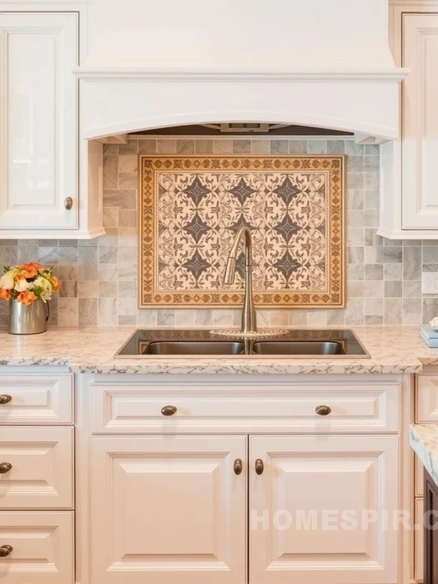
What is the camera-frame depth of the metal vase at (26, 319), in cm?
291.6
